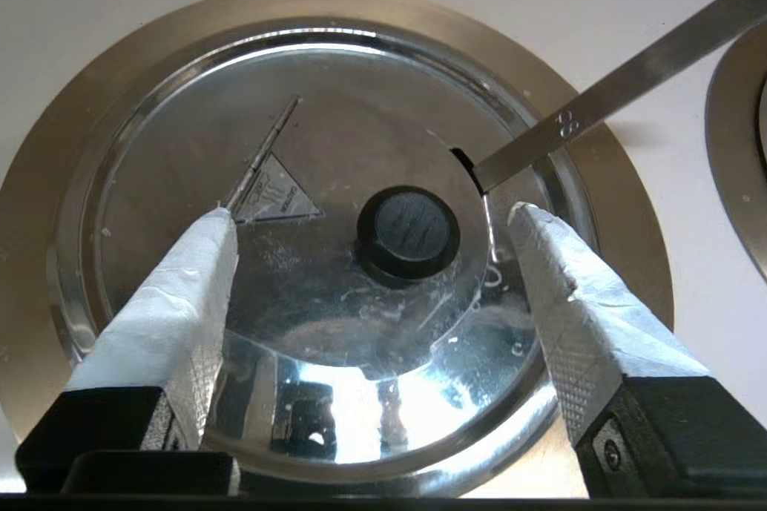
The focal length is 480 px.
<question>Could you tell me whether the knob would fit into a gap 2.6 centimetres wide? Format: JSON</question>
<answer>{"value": false}</answer>
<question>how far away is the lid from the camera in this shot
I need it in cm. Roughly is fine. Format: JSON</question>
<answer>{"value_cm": 24}</answer>
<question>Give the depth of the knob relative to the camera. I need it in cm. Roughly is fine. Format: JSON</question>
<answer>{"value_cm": 20}</answer>
